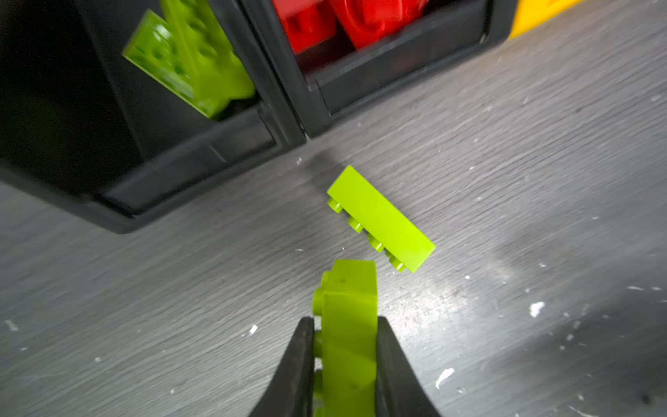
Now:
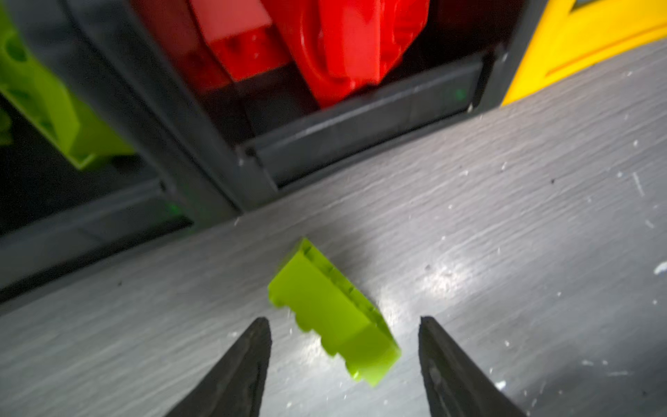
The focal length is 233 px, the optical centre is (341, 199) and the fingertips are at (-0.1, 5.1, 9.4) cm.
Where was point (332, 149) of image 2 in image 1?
[370, 81]
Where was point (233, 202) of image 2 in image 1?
[301, 127]
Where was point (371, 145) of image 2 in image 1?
[401, 76]
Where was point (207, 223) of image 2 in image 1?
[285, 146]
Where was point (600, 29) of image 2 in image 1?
out of view
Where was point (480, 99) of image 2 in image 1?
[490, 29]
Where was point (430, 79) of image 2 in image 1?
[445, 15]
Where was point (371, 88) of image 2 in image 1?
[397, 30]
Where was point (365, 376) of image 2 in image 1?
[406, 263]
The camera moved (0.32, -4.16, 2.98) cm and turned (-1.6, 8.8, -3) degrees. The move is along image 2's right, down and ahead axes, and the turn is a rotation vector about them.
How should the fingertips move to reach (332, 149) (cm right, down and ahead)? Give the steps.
Match in image 1: (370, 81)
Lens distortion: small, but non-square pixels can throw off triangulation
Depth ≈ 8.9 cm
Right of the camera = (x − centre x) × depth / focal length = (332 − 341) × 8.9 / 233 = -0.3 cm
Down from the camera = (y − centre y) × depth / focal length = (149 − 199) × 8.9 / 233 = -1.9 cm
Offset = (right, down, depth) − fingertips = (-0.3, -1.9, 8.9) − (-0.1, 5.1, 9.4) = (-0.2, -7.0, -0.5) cm
Is that point where the fingertips would close? no
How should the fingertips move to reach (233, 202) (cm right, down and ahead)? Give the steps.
Match in image 1: (301, 127)
Lens distortion: small
With the camera's turn undone = (301, 127) rotated by (1.6, -8.8, 3) degrees = (267, 114)
Shift in y = 114 − 202 = -88 px
Pixels from centre = 114 − 199 = -85 px
Depth = (focal length × move down − pixels from centre × move ahead) / shift = (233 × (-4.16) − (-85) × 2.98) / (-88) = (-969.28 − (-253.3)) / (-88) = -715.98 / (-88) = 8.1 cm
Right of the camera = (x − centre x) × depth / focal length = (233 − 341) × 8.1 / 233 = -3.8 cm
Down from the camera = (y − centre y) × depth / focal length = (202 − 199) × 8.1 / 233 = 0.1 cm
Offset = (right, down, depth) − fingertips = (-3.8, 0.1, 8.1) − (-0.1, 5.1, 9.4) = (-3.7, -5.0, -1.3) cm
Is that point where the fingertips would close? no
